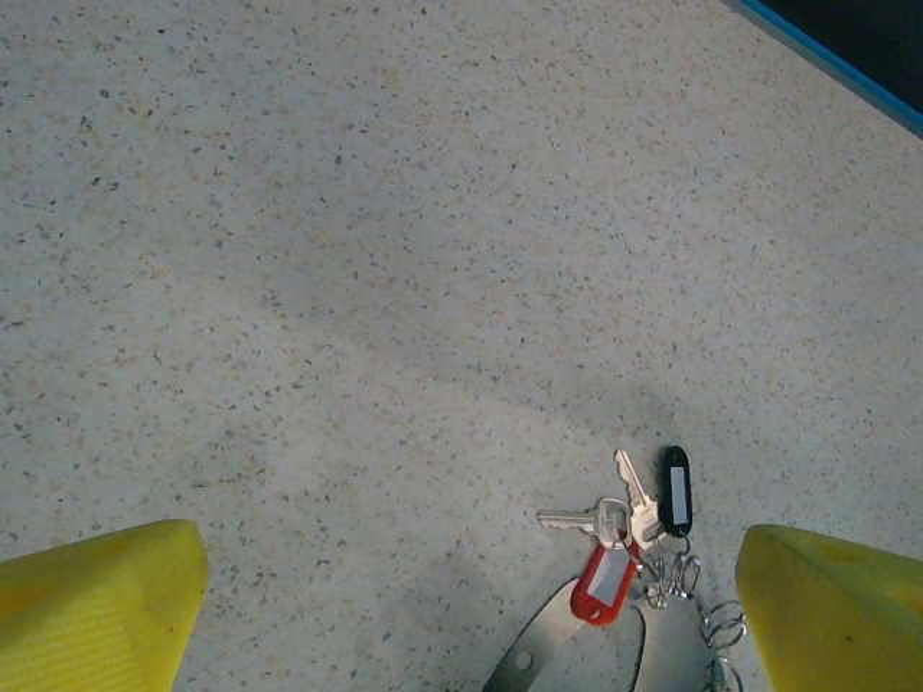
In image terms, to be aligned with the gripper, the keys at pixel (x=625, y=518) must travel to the left.
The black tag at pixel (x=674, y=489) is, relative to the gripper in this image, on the right.
